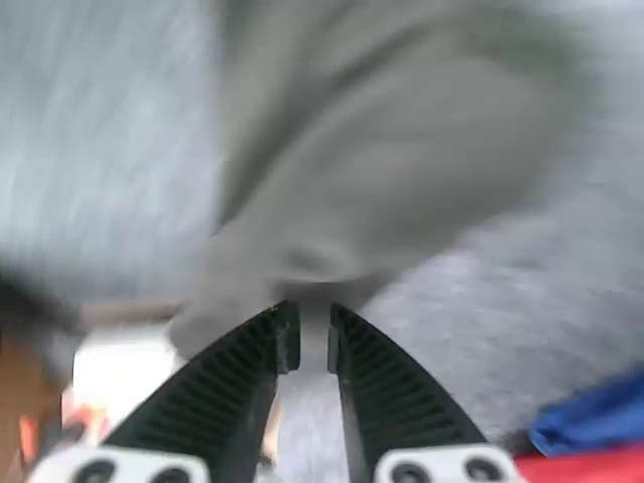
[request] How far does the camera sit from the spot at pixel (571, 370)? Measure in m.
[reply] about 0.228m
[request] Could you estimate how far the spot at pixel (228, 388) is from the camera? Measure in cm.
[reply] about 9.6cm
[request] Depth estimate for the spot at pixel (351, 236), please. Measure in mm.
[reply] about 196mm
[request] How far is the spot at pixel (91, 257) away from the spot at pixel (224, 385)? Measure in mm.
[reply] about 149mm
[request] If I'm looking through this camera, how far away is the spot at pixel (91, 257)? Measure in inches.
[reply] about 8.4in
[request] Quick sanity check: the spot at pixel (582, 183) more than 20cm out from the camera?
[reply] no
